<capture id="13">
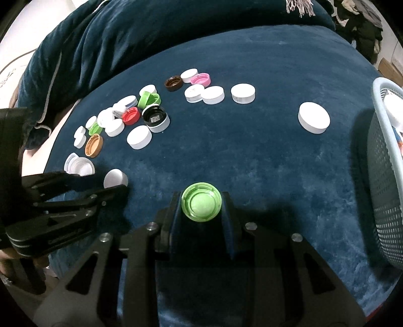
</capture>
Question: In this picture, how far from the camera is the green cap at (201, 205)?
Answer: 11.0 cm

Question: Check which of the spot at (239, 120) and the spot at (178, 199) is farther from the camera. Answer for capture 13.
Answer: The spot at (239, 120)

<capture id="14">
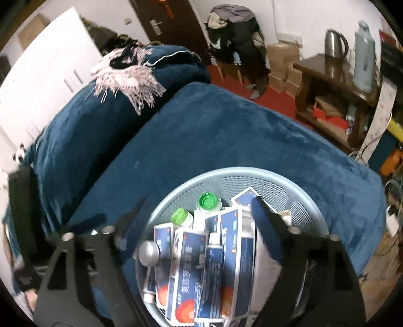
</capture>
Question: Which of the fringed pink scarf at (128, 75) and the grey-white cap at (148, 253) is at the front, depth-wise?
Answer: The grey-white cap

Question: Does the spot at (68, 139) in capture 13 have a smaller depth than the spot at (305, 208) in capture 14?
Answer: No

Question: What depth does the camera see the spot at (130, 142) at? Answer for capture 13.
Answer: 17.8 cm

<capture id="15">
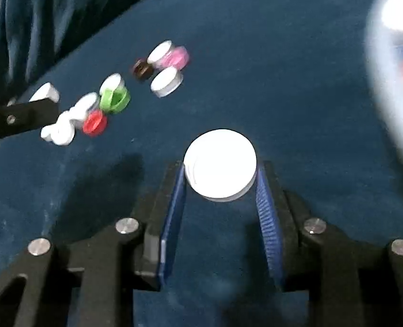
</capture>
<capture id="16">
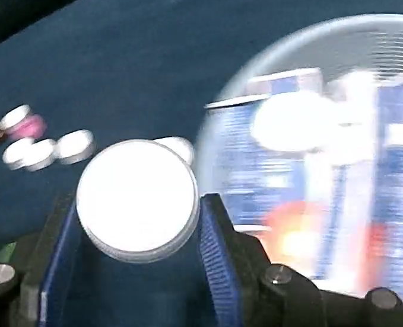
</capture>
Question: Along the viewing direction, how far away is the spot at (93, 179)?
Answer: 10.9 cm

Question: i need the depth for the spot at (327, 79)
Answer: 25.6 cm

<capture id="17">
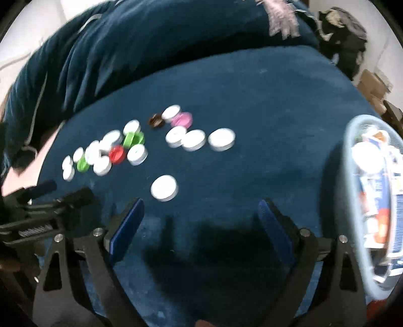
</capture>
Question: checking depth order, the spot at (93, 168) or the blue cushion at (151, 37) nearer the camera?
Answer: The spot at (93, 168)

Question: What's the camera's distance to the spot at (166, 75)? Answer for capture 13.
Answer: 26.5 cm

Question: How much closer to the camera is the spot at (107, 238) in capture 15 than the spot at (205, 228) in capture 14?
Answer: 10.5 cm

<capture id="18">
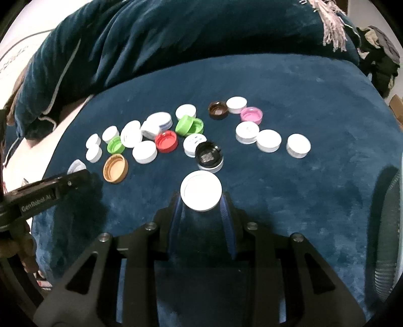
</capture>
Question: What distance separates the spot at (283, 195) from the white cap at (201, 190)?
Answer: 9.1 cm

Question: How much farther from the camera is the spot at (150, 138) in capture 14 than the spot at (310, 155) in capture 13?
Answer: 38.5 cm

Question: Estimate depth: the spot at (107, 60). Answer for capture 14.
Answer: 56.9 cm

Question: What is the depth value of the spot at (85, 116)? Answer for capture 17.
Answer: 35.0 cm

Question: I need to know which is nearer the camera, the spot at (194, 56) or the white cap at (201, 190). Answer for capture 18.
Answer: The white cap at (201, 190)

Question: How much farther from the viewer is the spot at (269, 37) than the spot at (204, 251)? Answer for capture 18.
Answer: 15.6 cm

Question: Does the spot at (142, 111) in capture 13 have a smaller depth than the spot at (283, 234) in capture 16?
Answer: No

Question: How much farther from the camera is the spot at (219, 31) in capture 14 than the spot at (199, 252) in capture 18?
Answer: 84.8 cm

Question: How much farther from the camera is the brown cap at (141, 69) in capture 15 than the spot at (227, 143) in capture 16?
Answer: 11.9 cm

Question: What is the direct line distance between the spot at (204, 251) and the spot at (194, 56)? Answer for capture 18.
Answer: 41.1 cm

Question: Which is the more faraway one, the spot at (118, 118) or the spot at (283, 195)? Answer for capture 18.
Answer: The spot at (118, 118)

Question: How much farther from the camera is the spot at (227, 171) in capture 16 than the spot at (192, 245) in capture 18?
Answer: 6.8 cm

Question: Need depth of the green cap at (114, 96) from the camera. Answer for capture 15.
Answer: 31.9 cm

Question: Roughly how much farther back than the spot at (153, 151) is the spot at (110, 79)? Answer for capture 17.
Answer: 11.6 cm

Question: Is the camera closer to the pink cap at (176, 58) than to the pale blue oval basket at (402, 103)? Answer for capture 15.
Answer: No

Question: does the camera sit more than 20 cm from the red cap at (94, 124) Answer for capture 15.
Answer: Yes

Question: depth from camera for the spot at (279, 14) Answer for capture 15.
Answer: 27.4 cm

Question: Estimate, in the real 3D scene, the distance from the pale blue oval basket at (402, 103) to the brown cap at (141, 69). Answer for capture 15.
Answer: 28.9 cm

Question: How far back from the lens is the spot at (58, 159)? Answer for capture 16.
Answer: 32.5 cm

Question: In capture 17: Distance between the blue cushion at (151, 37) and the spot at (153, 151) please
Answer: 31.9 cm

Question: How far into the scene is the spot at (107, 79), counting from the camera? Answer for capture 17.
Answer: 33.6 cm

